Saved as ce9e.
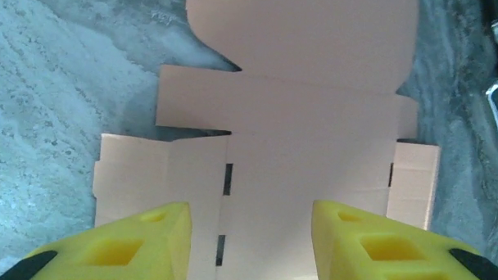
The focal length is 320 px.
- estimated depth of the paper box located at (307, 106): 23.6 cm
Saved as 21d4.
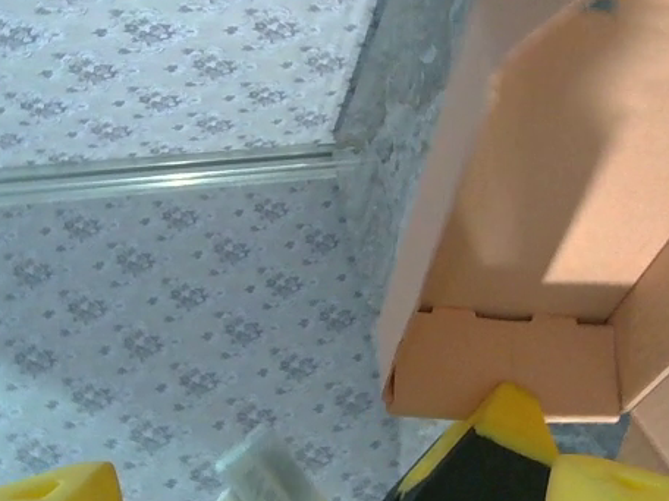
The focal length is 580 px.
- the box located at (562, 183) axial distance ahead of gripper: 11.6 cm
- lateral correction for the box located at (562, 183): right 7.8 cm
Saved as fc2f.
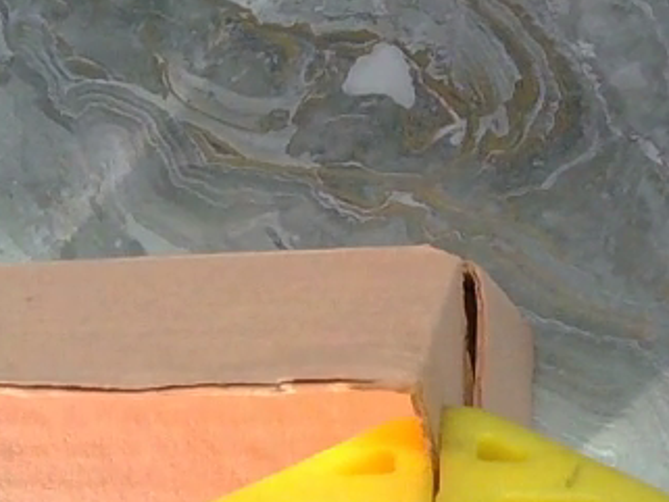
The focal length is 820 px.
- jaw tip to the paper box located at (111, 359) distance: 4.5 cm
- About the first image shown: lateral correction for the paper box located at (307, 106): right 4.2 cm
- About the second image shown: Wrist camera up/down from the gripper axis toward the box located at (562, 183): up
